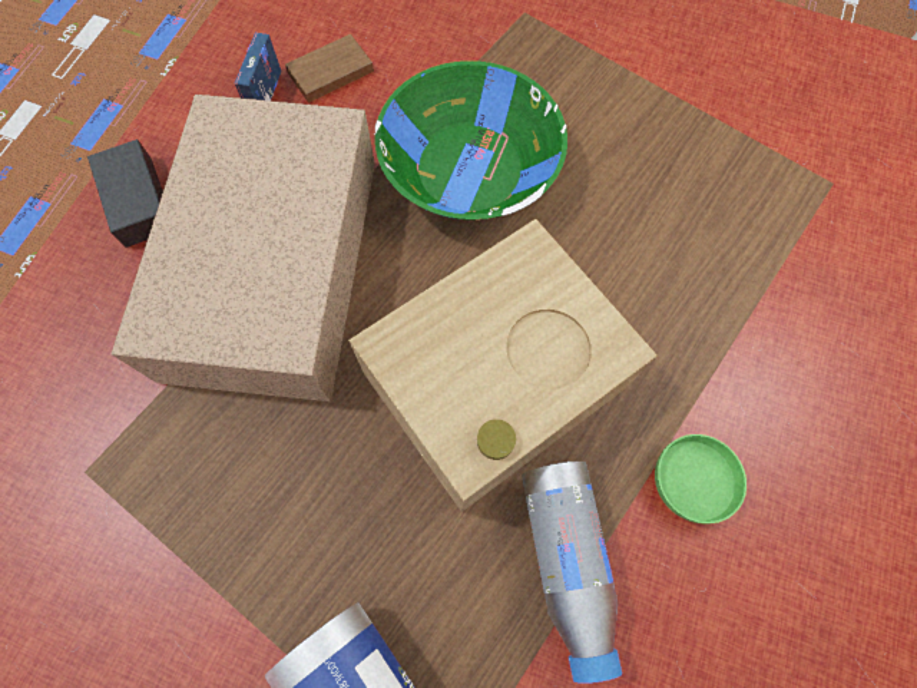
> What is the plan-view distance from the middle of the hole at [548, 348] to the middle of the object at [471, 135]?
8 inches
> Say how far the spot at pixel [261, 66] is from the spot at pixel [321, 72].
2 inches
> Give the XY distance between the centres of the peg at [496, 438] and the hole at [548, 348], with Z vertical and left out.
3 inches
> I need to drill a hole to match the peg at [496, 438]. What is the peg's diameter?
1 inch
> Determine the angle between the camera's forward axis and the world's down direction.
20°
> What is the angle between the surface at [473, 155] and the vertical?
90°
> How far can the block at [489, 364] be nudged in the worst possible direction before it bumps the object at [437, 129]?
1 inch
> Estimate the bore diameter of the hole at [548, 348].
2 inches
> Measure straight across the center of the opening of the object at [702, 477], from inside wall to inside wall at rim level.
2 inches
